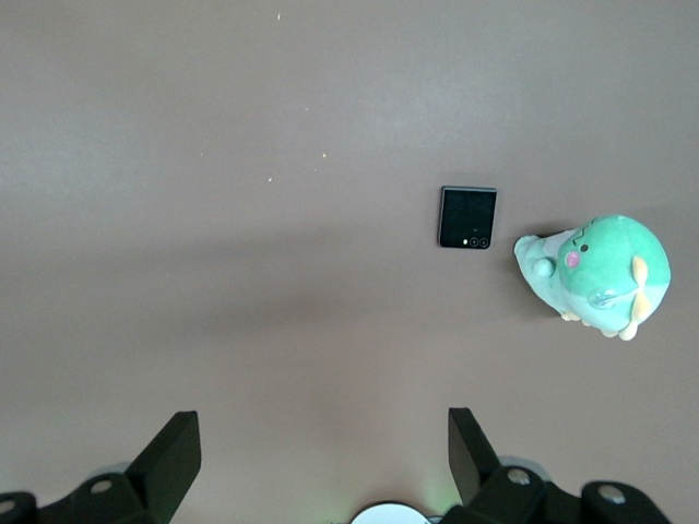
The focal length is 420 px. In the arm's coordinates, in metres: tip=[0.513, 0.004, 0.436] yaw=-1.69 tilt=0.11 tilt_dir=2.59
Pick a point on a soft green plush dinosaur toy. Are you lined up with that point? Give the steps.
Soft green plush dinosaur toy: pixel (595, 272)
Spot straight below the gripper: (355, 238)
Gap right in the picture: about 0.249 m
Gap up in the picture: about -0.010 m
Picture right, in the arm's axes = (cos(yaw), sin(yaw)) = (cos(-1.69), sin(-1.69)) = (-0.119, -0.993)
Picture up, in the arm's axes = (-sin(yaw), cos(yaw)) = (0.993, -0.119)
Move = gap right * picture right + gap up * picture up = 0.249 * (-0.119, -0.993) + (-0.010) * (0.993, -0.119) = (-0.040, -0.246) m
Goal = tip + move = (0.513, 0.004) + (-0.040, -0.246) = (0.473, -0.242) m
Distance to move = sqrt((-0.040)^2 + (-0.246)^2) = 0.249 m
Lined up (within 0.02 m)? 0.249 >= 0.02, so no
